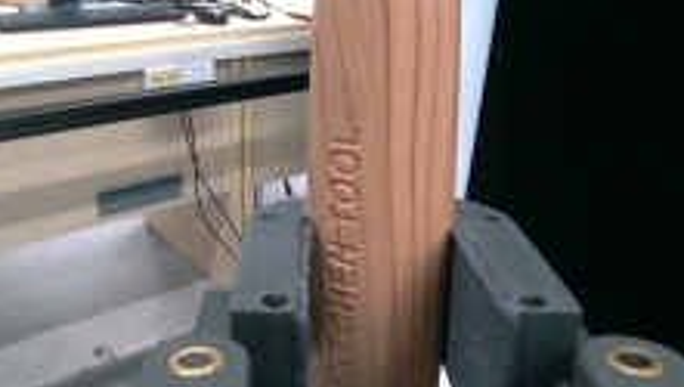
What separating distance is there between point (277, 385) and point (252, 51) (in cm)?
156.7

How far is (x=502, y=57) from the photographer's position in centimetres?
135.2

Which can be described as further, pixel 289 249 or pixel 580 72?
pixel 580 72

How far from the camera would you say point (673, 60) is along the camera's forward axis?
3.622 feet

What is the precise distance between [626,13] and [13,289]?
1705 millimetres

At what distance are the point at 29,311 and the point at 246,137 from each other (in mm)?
783

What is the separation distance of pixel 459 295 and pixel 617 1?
46.94 inches

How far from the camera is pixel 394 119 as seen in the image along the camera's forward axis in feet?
0.29

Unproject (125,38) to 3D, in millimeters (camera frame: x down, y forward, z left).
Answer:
(-350, 1506, 492)

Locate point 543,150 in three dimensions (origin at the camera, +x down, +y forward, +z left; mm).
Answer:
(-83, 1327, -386)

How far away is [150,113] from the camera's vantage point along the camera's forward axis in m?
1.17

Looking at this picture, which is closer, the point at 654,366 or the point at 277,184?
the point at 654,366

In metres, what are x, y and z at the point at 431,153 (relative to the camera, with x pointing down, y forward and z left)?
(-0.005, 0.092, -0.012)

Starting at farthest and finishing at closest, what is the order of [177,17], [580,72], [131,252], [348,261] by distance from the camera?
[131,252] > [177,17] > [580,72] > [348,261]

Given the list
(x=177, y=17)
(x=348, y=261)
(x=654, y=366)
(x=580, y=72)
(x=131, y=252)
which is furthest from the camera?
(x=131, y=252)

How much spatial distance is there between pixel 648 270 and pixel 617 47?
0.39 meters

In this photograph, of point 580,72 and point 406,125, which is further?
point 580,72

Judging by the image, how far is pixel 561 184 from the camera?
1.31 meters

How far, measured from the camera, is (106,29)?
5.129 feet

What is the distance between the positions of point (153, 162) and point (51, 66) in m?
0.35

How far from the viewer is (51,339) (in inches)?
66.71

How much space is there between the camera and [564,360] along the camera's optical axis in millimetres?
78

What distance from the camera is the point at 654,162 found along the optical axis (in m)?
1.16
